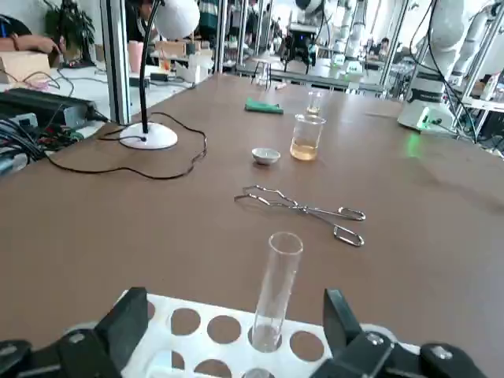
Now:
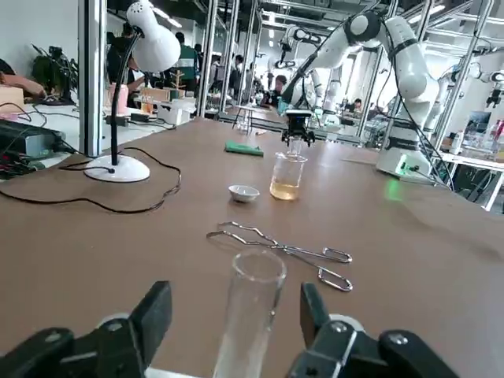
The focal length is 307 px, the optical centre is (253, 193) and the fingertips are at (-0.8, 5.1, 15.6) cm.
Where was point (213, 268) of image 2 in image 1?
[242, 228]
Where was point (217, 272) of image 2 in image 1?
[244, 232]
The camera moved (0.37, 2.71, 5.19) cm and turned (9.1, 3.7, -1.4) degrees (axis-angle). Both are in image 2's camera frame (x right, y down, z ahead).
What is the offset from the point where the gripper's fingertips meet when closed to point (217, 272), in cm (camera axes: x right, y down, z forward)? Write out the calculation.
In image 1: (244, 232)
Lens distortion: small, but the point shifts too little to triangulate reliably
Depth by eye ≈ 40.2 cm
Right of the camera = (x − centre x) × depth ÷ focal length = (217 − 253) × 40.2 ÷ 307 = -4.7 cm
Down from the camera = (y − centre y) × depth ÷ focal length = (272 − 193) × 40.2 ÷ 307 = 10.3 cm
Offset = (right, down, depth) − fingertips = (-4.7, 10.3, 40.2) − (-0.8, 5.1, 15.6) = (-3.9, 5.2, 24.6) cm
Would the fingertips close on that exact spot? no
